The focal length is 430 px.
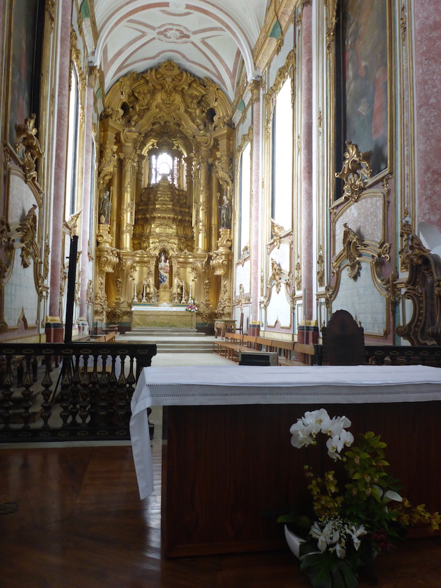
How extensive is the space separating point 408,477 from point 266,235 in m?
12.4

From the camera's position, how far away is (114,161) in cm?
1953

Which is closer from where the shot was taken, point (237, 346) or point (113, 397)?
point (113, 397)

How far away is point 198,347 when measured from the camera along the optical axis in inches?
542

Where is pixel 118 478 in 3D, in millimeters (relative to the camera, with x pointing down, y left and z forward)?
(1337, 736, 3127)

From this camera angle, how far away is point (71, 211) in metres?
12.1

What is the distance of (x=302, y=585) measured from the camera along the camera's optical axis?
6.15 ft

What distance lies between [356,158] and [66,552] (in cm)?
767

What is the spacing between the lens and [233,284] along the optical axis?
1927 centimetres

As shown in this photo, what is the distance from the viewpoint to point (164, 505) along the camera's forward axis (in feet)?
7.59

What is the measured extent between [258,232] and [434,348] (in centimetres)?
1108

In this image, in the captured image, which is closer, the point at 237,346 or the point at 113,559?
the point at 113,559

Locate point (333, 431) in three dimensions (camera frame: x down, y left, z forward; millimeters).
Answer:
(622, -511, 1951)

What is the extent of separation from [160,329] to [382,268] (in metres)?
11.0

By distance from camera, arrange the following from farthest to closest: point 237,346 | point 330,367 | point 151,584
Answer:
point 237,346 → point 330,367 → point 151,584

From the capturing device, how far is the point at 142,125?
2067 centimetres

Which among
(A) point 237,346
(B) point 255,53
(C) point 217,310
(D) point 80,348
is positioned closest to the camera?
(D) point 80,348

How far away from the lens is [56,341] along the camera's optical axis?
9.12m

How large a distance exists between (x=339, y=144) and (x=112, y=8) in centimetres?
1081

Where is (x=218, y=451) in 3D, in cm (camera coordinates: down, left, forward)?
(79, 1, 218)

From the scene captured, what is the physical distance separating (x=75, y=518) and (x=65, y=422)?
1.81 meters

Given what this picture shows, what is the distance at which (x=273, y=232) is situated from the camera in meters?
13.5

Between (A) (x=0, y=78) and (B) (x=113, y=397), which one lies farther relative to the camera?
(A) (x=0, y=78)
